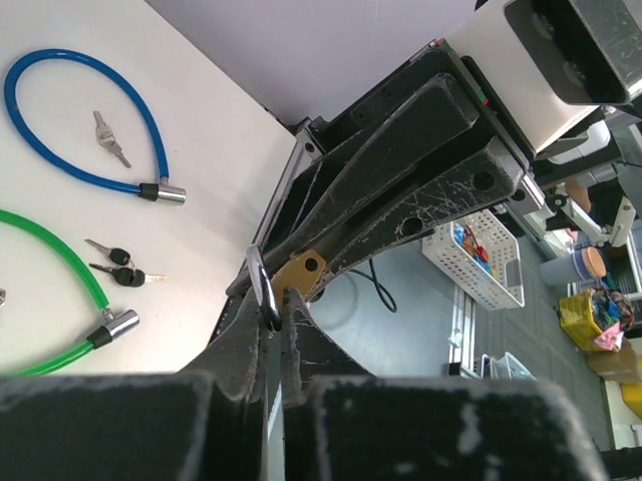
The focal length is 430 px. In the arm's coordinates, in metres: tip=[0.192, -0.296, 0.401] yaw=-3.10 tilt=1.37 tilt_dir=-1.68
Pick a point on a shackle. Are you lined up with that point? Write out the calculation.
Shackle: at (259, 286)
Going straight down, the gripper lands at: (45, 392)
Offset right in the picture ~ -0.013 m, after correcting for the viewing angle (in raw pixels, the point is right of the landing spot)
Offset up in the picture ~ -0.002 m
Picture right, in the arm's axes = (cos(yaw), sin(yaw)) = (cos(-3.10), sin(-3.10)) = (-0.999, -0.042)
Picture up, in the arm's axes = (-sin(yaw), cos(yaw)) = (0.042, -0.999)
Move = offset right * picture right + offset up * picture up = -0.013 * (-0.999, -0.042) + (-0.002) * (0.042, -0.999) = (0.013, 0.003) m
Target = tip + move = (0.192, -0.296) + (0.013, 0.003) = (0.205, -0.293) m
Length of the move = sqrt(0.013**2 + 0.003**2) = 0.013 m
Lined up (within 0.02 m)? 0.013 < 0.02, so yes
